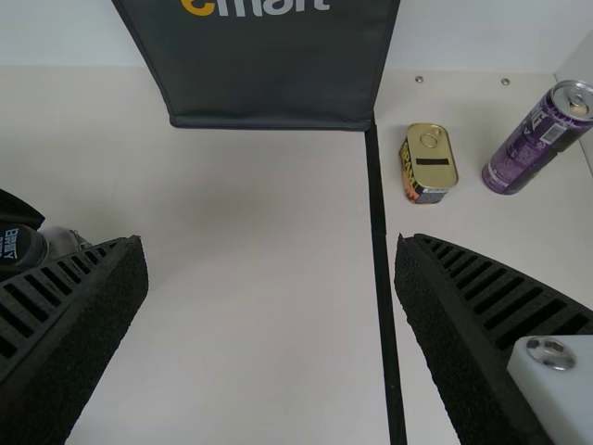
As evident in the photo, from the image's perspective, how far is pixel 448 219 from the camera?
0.482 meters

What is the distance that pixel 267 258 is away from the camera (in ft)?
1.496

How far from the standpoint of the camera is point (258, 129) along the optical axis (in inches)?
21.11

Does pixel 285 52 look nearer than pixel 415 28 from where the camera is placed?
Yes

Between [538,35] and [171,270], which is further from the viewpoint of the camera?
[538,35]

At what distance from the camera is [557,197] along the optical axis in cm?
49.9

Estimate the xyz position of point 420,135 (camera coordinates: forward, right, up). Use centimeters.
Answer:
(47.9, 16.2, 11.4)

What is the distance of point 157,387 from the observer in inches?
15.48

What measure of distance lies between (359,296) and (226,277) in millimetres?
162

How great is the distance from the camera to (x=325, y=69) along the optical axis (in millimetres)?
446

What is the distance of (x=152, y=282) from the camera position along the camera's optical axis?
0.441 meters

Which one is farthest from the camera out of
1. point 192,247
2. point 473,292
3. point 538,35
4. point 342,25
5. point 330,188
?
point 538,35

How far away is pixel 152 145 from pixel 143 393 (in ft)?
1.081

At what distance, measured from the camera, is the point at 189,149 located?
0.523 m

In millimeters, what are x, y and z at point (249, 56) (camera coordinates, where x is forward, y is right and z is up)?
(426, -56, 195)

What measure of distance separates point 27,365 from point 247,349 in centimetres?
36.6

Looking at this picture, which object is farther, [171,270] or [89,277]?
[171,270]

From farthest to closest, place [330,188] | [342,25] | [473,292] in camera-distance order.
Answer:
[330,188] > [342,25] > [473,292]

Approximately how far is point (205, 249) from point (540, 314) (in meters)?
0.420

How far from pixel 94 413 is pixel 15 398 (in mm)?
399

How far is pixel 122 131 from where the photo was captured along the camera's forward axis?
536mm

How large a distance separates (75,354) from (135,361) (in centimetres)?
37.7

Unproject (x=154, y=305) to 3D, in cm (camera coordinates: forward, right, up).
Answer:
(43.0, -17.0, -9.9)
